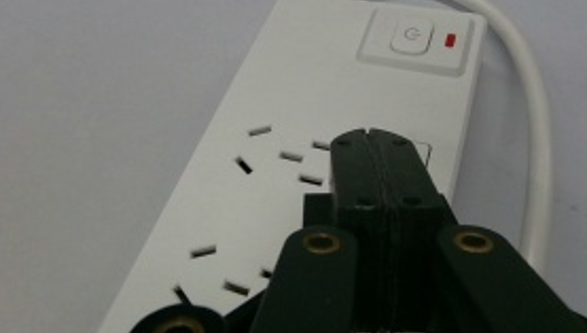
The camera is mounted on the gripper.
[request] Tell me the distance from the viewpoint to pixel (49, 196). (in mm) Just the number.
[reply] 195
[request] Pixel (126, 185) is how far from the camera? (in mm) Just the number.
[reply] 190
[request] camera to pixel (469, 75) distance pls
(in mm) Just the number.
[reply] 152
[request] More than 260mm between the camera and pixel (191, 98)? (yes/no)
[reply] no
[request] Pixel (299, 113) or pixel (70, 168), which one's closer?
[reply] pixel (299, 113)
